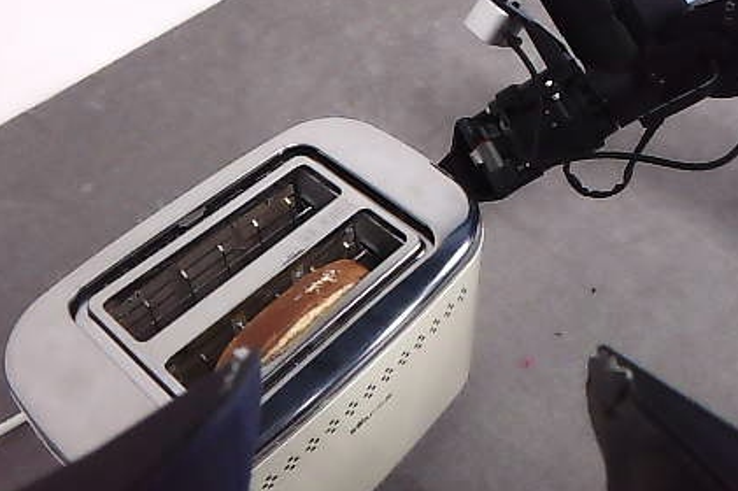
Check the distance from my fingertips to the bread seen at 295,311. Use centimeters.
28.7 centimeters, roughly.
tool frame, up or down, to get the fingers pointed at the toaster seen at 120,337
It's down.
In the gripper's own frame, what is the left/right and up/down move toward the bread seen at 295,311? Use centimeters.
Move the gripper 6.8 centimeters left and 11.9 centimeters down.
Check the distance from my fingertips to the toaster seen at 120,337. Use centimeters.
31.4 centimeters, roughly.
